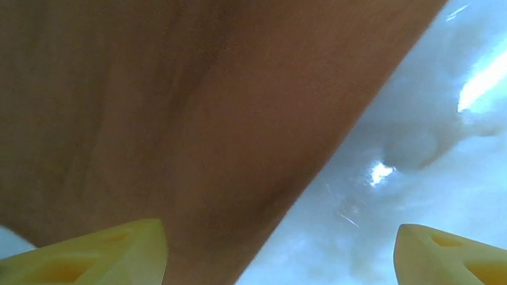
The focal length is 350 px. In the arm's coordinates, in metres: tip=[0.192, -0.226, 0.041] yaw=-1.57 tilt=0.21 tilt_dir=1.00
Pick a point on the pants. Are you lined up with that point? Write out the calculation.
Pants: pixel (179, 55)
Going straight down, the gripper lands at: (296, 185)
Offset right in the image ≈ -0.038 m
Offset up in the image ≈ 0.043 m
Image right, in the arm's axes = (cos(yaw), sin(yaw)) = (cos(-1.57), sin(-1.57)) = (0.001, -1.000)
Image up, in the arm's axes = (-sin(yaw), cos(yaw)) = (1.000, 0.001)
Move = offset right × image right + offset up × image up = -0.038 × (0.001, -1.000) + 0.043 × (1.000, 0.001) = (0.043, 0.038) m
Target = tip + move = (0.192, -0.226) + (0.043, 0.038) = (0.235, -0.188) m
Length of the move = √(0.043² + 0.038²) = 0.057 m
Lined up (within 0.02 m)? 0.057 ≥ 0.02, so no
